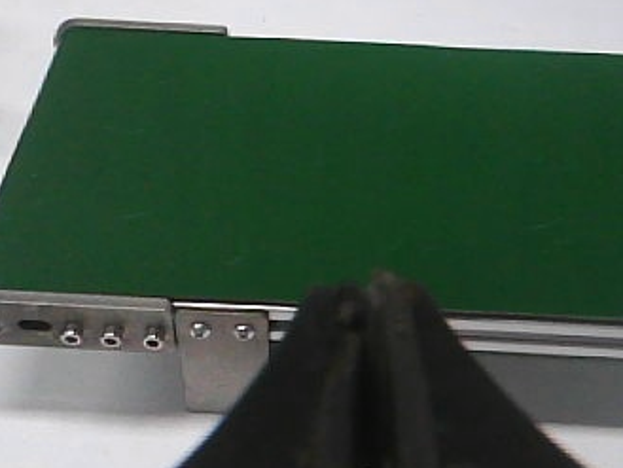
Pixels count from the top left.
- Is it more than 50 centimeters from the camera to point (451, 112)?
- no
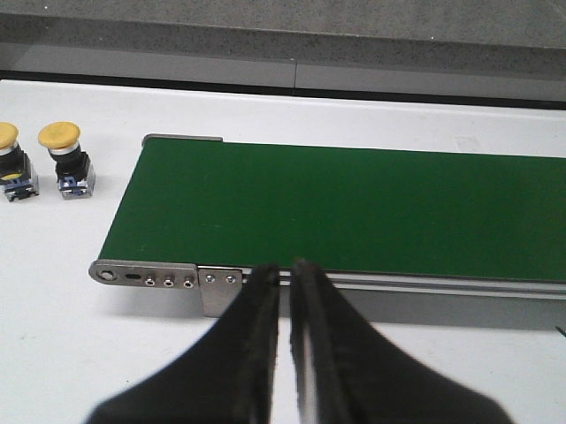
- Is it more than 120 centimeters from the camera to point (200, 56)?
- no
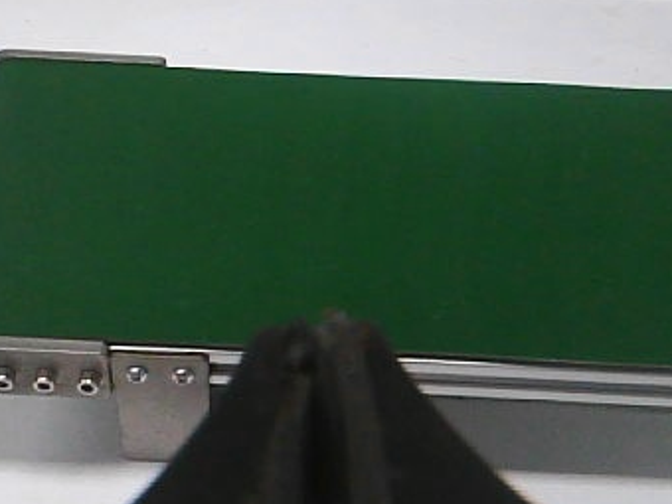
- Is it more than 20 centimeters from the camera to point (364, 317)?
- yes
